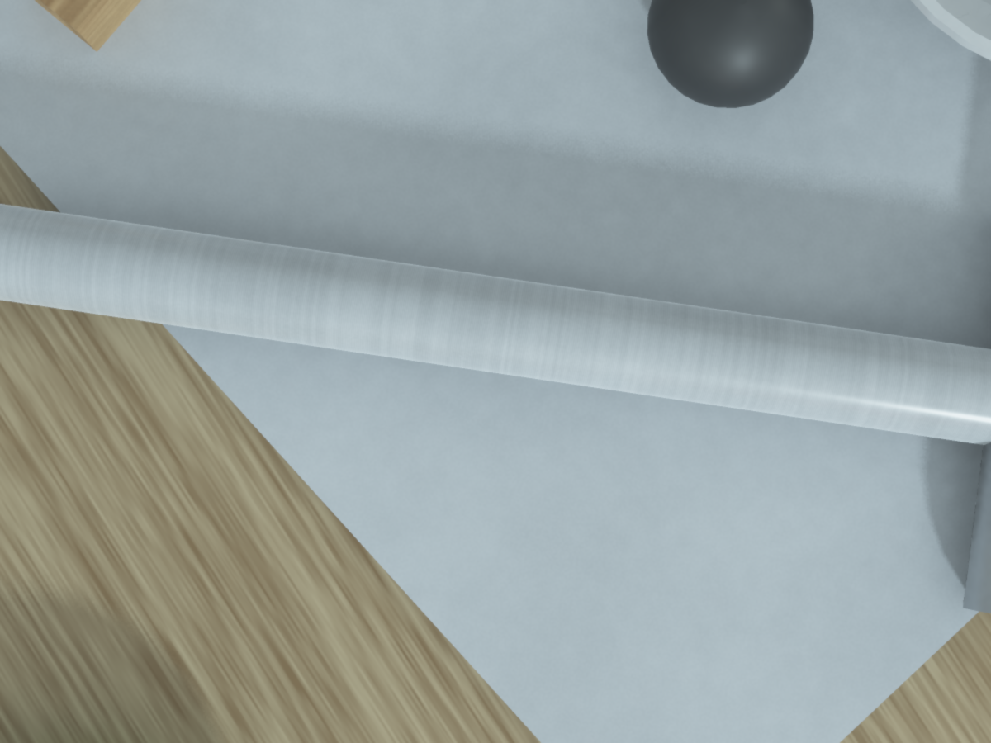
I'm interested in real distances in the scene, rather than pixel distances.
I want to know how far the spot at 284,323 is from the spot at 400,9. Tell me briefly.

That's roughly 95 millimeters.

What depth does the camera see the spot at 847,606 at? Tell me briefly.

Roughly 431 millimeters from the viewpoint.

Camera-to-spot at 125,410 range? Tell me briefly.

I'd say 438 millimeters.

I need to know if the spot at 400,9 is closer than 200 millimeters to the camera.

no

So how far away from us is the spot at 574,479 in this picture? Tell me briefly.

Close to 434 millimeters.

